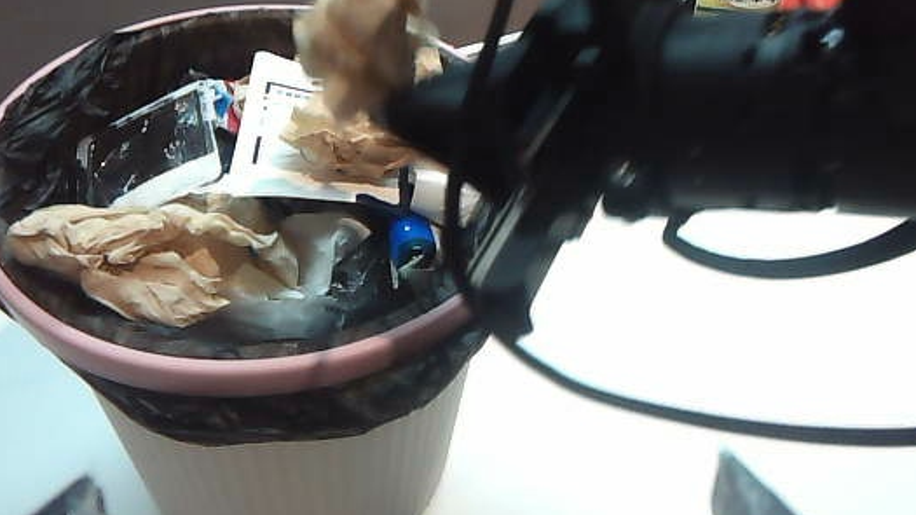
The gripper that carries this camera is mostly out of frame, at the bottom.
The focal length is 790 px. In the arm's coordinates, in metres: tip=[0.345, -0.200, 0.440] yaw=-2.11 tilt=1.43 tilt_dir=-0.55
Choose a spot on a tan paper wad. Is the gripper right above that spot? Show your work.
Tan paper wad: at (363, 28)
Spot straight below the gripper: below the image
Error right in the image: about -0.028 m
Error up in the image: about 0.180 m
Image right, in the arm's axes = (cos(yaw), sin(yaw)) = (cos(-2.11), sin(-2.11)) = (-0.513, -0.858)
Image up, in the arm's axes = (-sin(yaw), cos(yaw)) = (0.858, -0.513)
Move = error right * image right + error up * image up = -0.028 * (-0.513, -0.858) + 0.180 * (0.858, -0.513) = (0.169, -0.068) m
Target = tip + move = (0.345, -0.200) + (0.169, -0.068) = (0.514, -0.268) m
Length of the move = sqrt(0.169^2 + (-0.068)^2) = 0.182 m
Lined up (within 0.02 m)? 0.182 >= 0.02, so no
